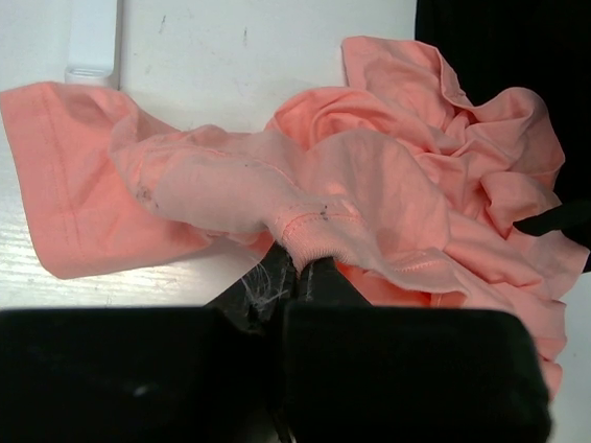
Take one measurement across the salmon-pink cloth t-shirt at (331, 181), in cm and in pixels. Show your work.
Actual size ≈ 45.7 cm
Edge pixels: (0, 104), (562, 235)
Size in the image = √((562 − 0)² + (235 − 104)²) = 577 px
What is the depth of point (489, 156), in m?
0.34
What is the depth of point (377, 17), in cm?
38.8
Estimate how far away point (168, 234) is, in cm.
26.3
